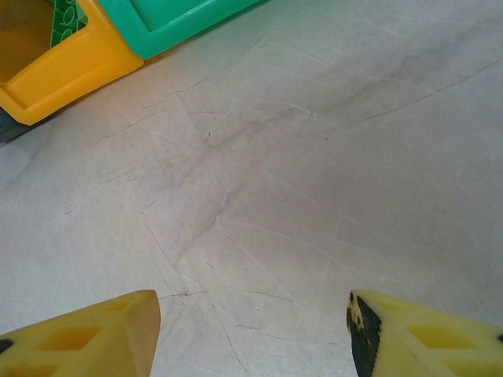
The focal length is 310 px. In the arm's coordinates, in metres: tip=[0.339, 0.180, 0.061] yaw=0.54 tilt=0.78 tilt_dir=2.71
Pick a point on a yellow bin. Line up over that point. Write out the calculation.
Yellow bin: pixel (42, 78)
Where the gripper would land: (307, 284)
Error right in the image ≈ -0.148 m
Error up in the image ≈ 0.119 m
Image right, in the arm's axes = (cos(yaw), sin(yaw)) = (cos(0.54), sin(0.54)) = (0.858, 0.514)
Image up, in the arm's axes = (-sin(yaw), cos(yaw)) = (-0.514, 0.858)
Move = error right · image right + error up · image up = -0.148 · (0.858, 0.514) + 0.119 · (-0.514, 0.858) = (-0.188, 0.026) m
Target = tip + move = (0.339, 0.180) + (-0.188, 0.026) = (0.151, 0.206) m
Distance to move = √((-0.188)² + 0.026²) = 0.190 m
Lined up before moving (within 0.02 m)? 0.190 ≥ 0.02, so no
